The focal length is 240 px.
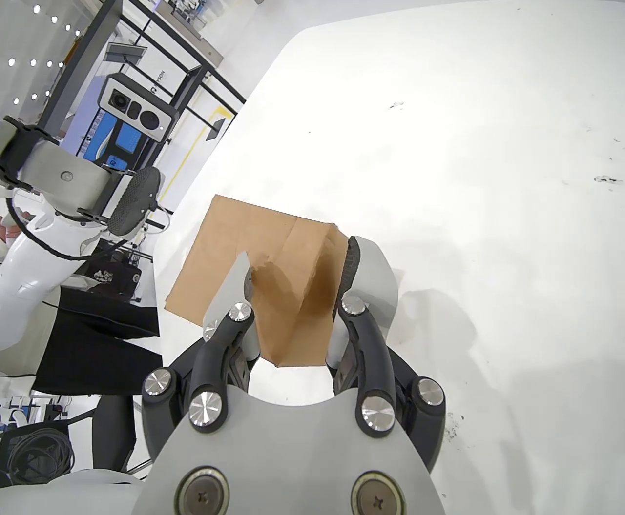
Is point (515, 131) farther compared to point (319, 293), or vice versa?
point (515, 131)

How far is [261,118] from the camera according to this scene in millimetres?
419

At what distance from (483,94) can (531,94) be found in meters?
0.034

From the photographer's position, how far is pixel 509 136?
0.491 ft

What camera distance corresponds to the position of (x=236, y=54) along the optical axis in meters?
2.858

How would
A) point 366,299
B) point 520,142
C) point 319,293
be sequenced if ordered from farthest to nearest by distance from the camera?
point 520,142, point 319,293, point 366,299

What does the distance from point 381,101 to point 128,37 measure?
4731 mm

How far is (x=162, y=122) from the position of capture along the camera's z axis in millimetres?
226

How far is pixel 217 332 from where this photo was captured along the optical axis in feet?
0.261

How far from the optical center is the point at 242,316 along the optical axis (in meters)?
0.087

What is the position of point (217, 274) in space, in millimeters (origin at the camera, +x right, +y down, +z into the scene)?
(-48, 13, 133)

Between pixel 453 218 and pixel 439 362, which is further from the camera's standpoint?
pixel 453 218

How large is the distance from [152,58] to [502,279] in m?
4.365

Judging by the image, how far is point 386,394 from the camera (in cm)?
6.0

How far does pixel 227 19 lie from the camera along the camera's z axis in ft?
10.981

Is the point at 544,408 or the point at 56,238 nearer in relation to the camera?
the point at 544,408

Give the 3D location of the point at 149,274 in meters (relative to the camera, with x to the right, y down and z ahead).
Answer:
(-1.390, 0.213, 2.131)

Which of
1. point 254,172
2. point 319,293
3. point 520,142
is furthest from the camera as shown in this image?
point 254,172

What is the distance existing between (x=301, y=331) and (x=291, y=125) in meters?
0.319

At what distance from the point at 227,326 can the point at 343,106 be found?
0.294m

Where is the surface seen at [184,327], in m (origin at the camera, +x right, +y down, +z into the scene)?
(-0.174, 0.114, 0.348)

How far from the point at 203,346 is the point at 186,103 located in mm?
1233

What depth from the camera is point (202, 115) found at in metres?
2.713
